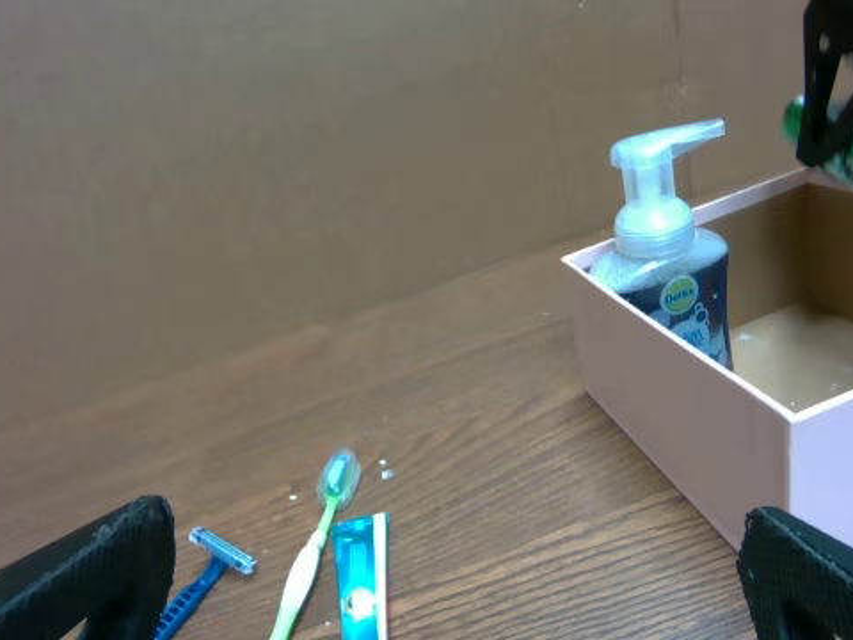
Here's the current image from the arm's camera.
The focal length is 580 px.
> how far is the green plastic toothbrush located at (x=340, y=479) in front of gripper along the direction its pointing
approx. 22 cm
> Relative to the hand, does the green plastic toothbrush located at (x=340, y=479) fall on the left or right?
left
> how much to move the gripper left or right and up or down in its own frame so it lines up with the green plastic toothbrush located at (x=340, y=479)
8 cm to the left, then 18 cm down
